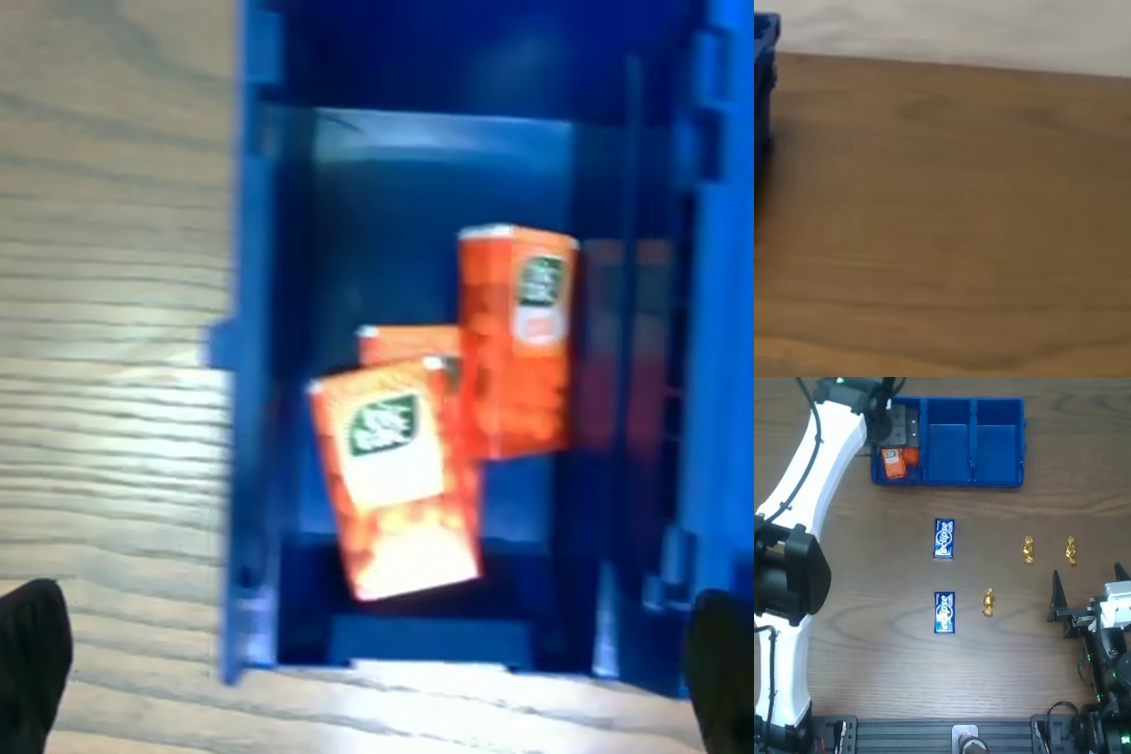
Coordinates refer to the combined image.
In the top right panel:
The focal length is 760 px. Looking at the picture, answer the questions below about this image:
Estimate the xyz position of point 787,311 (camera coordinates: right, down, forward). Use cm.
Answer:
(-7.5, 5.8, 35.4)

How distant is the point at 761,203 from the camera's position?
16.79 inches

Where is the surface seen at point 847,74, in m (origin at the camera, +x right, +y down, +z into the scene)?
(-0.076, -0.089, 0.583)

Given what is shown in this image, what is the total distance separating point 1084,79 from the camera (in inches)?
24.32

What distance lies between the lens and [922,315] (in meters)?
0.366

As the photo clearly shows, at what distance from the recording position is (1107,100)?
588 mm

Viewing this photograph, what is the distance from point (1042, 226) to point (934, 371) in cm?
13.2

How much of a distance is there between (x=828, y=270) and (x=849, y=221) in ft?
0.145

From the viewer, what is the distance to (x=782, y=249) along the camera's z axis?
394 millimetres

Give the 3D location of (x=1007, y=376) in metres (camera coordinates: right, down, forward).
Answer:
(0.027, 0.081, 0.340)

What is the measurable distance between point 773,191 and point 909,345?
14.2 centimetres

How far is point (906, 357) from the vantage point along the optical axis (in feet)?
1.119

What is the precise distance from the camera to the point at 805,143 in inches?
19.33

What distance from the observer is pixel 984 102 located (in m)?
0.567

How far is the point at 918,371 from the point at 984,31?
0.335 meters

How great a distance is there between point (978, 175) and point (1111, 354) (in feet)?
0.504

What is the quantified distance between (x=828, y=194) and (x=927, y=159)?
7.5cm

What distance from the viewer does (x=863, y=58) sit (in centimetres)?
60.9
